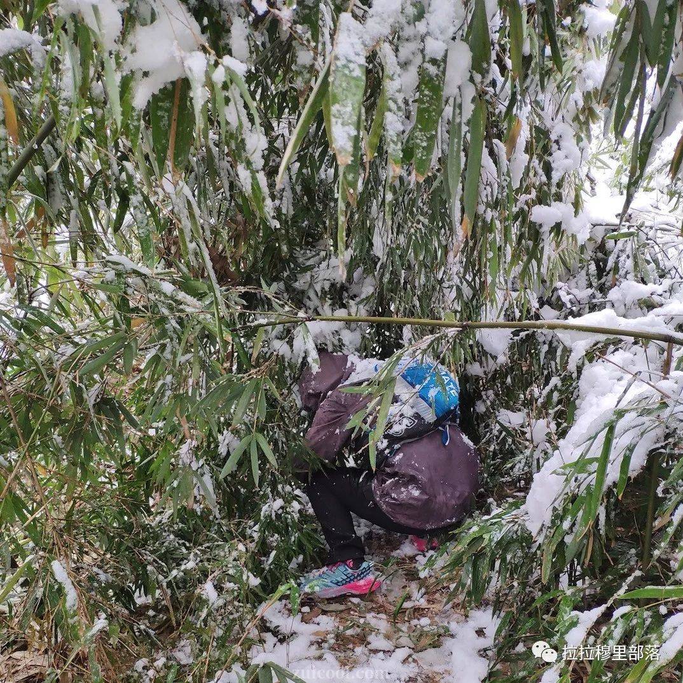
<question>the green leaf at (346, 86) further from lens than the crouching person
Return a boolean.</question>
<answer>False</answer>
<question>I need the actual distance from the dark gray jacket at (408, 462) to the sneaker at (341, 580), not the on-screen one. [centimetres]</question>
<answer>45 cm.</answer>
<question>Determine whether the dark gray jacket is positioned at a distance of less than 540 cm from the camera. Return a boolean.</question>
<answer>True</answer>
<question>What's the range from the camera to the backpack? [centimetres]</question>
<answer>221 cm.</answer>
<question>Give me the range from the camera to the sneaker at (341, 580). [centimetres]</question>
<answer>227 cm.</answer>
